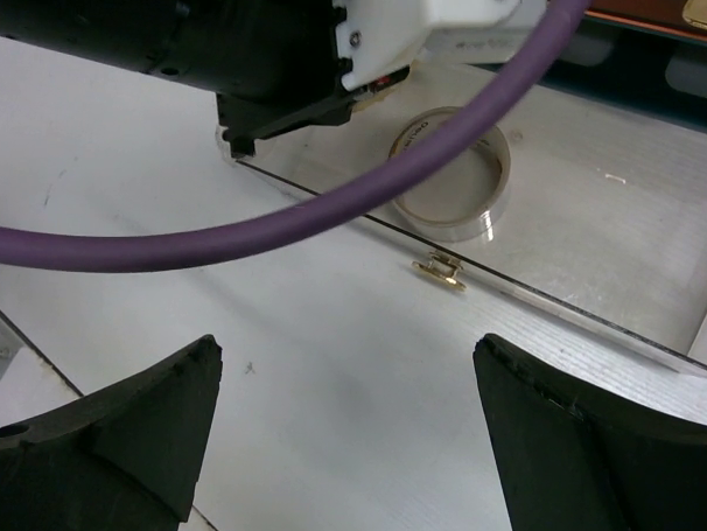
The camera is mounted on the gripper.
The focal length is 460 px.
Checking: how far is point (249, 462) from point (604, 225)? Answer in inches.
~12.4in
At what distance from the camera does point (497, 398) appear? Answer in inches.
~5.0in
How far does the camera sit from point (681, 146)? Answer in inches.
~12.4in
